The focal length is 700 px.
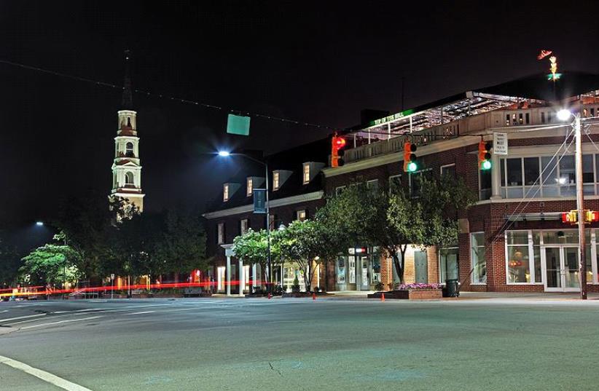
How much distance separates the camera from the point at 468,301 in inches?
1101

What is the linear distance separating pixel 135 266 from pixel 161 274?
3.25m

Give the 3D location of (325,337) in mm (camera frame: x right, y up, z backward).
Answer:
(527, -2894, -14203)

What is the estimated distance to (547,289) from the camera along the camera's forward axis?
113 ft

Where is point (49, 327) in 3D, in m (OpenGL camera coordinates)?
(-8.05, -4.24, -22.42)

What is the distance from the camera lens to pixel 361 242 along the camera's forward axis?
37094mm

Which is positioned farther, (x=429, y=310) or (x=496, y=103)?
(x=496, y=103)

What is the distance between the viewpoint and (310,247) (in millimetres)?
40562

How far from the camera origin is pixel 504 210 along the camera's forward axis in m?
35.2

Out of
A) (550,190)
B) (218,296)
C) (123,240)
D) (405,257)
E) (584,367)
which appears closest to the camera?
(584,367)

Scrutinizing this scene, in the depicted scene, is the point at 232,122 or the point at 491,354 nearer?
the point at 491,354

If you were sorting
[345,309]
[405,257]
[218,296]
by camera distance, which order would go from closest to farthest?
[345,309] < [405,257] < [218,296]

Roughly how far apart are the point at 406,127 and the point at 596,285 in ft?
51.6

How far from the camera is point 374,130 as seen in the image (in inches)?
1756

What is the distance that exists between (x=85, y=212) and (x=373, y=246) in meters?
42.6

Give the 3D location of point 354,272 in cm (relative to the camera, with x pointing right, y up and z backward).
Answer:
(359, -504, -4547)

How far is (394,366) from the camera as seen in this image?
9.98m

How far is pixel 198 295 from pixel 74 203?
2681 centimetres

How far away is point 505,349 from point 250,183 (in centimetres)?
4726

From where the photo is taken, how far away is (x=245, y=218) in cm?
5697

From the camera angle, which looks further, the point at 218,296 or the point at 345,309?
the point at 218,296

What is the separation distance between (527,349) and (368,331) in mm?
4388

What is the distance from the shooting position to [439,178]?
1374 inches
